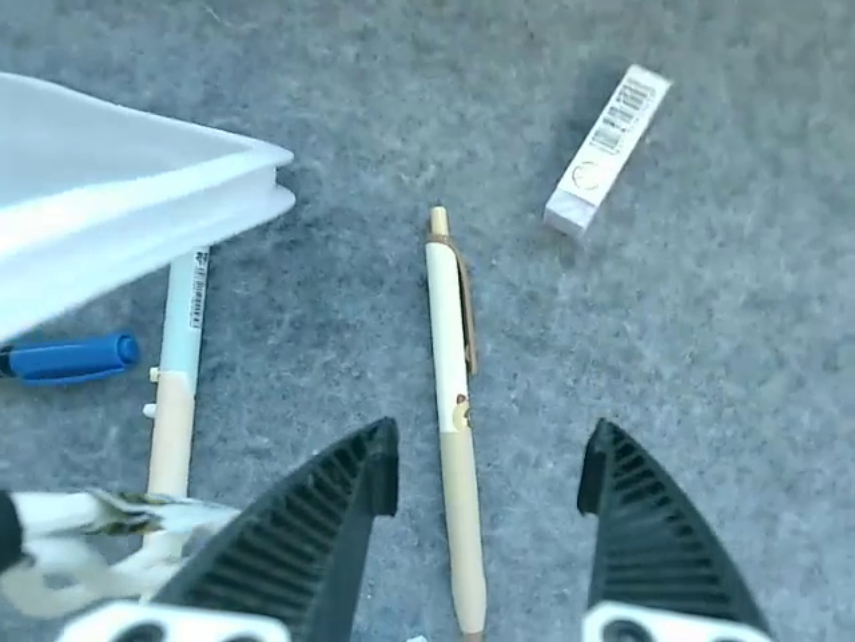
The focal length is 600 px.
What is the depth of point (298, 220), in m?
0.217
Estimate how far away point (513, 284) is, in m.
0.210
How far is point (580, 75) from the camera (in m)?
0.220
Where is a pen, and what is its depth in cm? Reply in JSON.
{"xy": [446, 403], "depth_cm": 19.6}
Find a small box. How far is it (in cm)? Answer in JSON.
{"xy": [607, 130], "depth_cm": 19.8}
